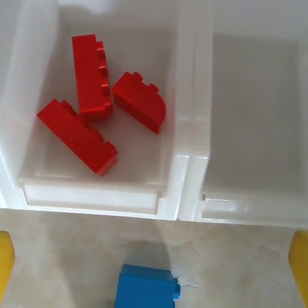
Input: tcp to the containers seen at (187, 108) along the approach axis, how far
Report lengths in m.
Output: The containers seen at (187, 108) is 0.089 metres ahead.
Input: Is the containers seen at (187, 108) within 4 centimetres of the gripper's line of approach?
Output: yes
